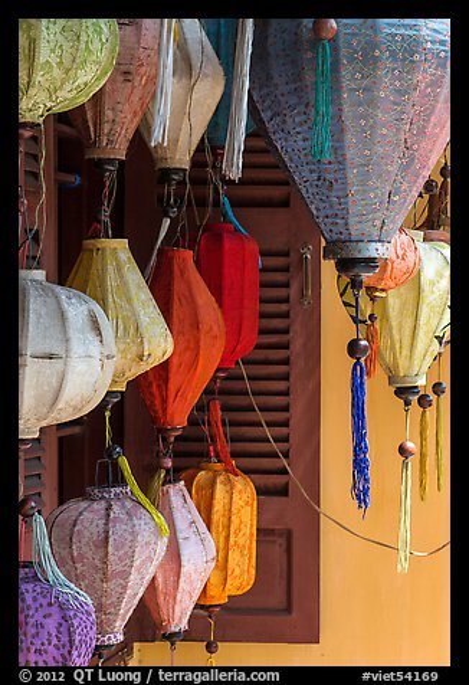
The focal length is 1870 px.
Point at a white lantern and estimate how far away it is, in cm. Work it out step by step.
Position in the image: (59, 353)
Edge pixels: (59, 285), (61, 422)
Span in the image = sqrt((61 - 59)^2 + (422 - 285)^2) = 137 px
Physical span: about 21.0 cm
Depth = focal length * physical span / span in the image = 1870 * 21.0 / 137 = 286.6 cm
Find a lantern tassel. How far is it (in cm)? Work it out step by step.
Position in the image: (239, 101)
Edge pixels: (232, 177), (246, 19)
Span in the image = sqrt((246 - 232)^2 + (177 - 19)^2) = 159 px
Physical span: about 25.3 cm
Depth = focal length * physical span / span in the image = 1870 * 25.3 / 159 = 297.6 cm
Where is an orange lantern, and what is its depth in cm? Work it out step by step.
Position in the image: (189, 343)
Edge pixels: (169, 466), (189, 251)
Span in the image = sqrt((189 - 169)^2 + (466 - 251)^2) = 216 px
Physical span: about 40.2 cm
Depth = focal length * physical span / span in the image = 1870 * 40.2 / 216 = 348.0 cm
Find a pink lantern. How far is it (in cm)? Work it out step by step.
Position in the image: (180, 563)
Edge pixels: (171, 648), (183, 482)
Span in the image = sqrt((183 - 171)^2 + (648 - 482)^2) = 166 px
Physical span: about 30.9 cm
Depth = focal length * physical span / span in the image = 1870 * 30.9 / 166 = 348.1 cm
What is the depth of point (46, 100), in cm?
278.3
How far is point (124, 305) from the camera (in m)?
3.187
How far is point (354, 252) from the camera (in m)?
3.331
